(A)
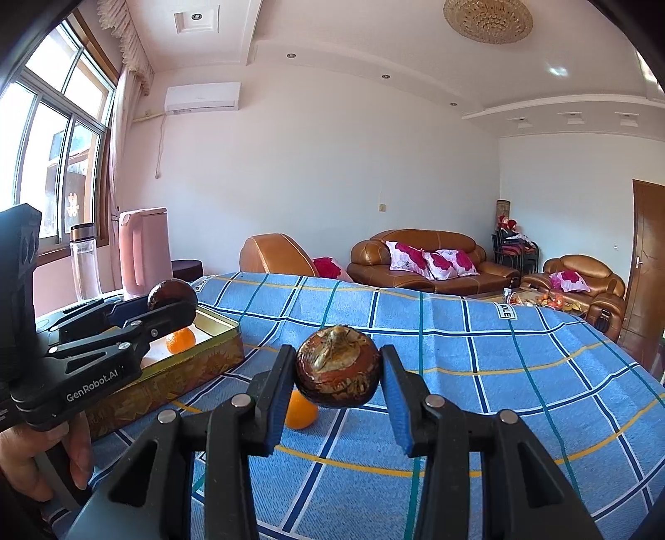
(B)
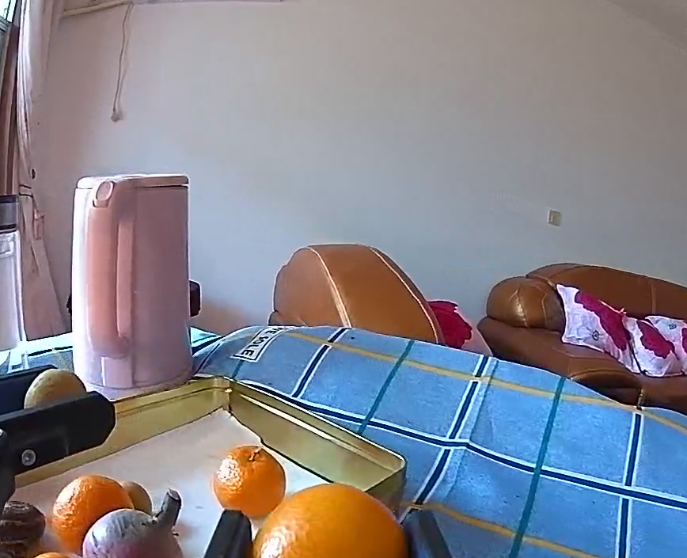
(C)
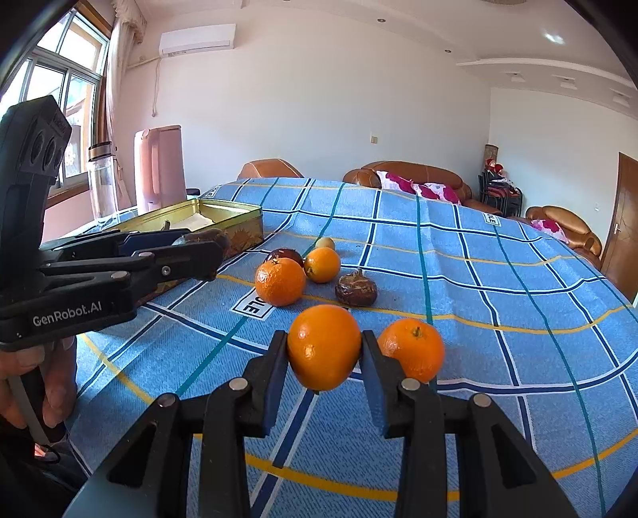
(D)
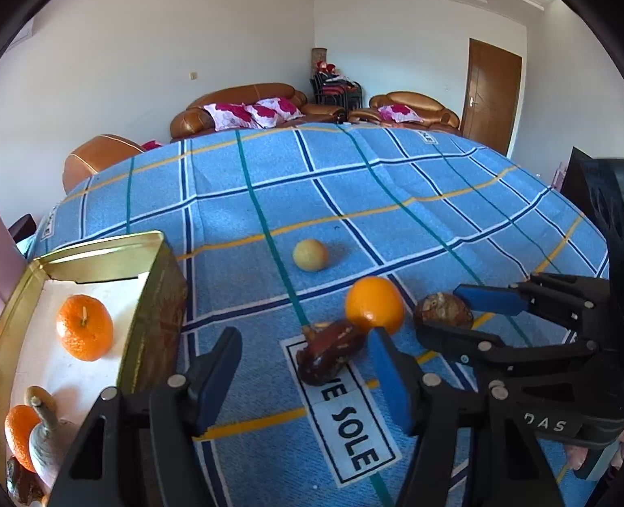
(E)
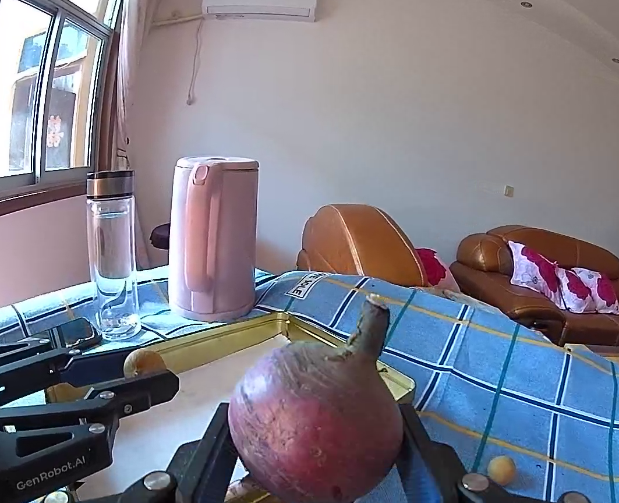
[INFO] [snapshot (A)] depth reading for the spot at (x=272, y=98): 7 feet
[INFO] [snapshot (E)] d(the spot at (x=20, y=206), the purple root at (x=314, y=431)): 6 feet
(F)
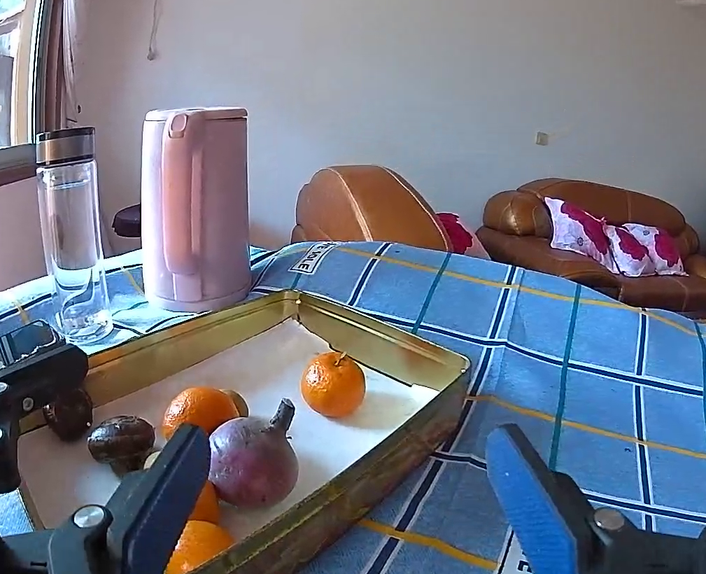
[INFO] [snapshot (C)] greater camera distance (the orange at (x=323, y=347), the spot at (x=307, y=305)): the spot at (x=307, y=305)
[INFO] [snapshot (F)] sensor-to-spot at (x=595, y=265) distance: 7 feet
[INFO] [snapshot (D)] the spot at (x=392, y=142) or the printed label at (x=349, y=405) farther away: the spot at (x=392, y=142)
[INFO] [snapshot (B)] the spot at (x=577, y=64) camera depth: 9 feet
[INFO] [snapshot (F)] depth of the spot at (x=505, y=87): 8 feet
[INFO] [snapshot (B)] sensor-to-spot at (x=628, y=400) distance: 6 feet
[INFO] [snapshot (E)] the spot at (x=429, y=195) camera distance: 9 feet
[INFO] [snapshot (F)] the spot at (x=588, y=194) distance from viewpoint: 9 feet
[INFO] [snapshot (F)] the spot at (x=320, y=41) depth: 7 feet
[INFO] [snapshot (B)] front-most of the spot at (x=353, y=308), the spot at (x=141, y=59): the spot at (x=353, y=308)
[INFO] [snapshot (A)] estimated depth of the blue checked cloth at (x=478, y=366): 1 foot
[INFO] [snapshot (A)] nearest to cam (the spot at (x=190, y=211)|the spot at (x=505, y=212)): the spot at (x=190, y=211)
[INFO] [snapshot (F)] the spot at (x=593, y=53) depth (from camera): 8 feet
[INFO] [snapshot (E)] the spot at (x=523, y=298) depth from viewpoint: 6 feet
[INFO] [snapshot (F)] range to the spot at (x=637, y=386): 1 foot
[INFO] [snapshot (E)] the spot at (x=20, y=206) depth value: 4 feet
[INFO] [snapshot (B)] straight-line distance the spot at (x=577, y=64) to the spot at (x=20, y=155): 10 feet
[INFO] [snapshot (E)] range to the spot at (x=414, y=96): 8 feet
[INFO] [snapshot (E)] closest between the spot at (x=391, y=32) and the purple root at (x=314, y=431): the purple root at (x=314, y=431)
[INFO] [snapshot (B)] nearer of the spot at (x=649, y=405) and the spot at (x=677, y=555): the spot at (x=677, y=555)
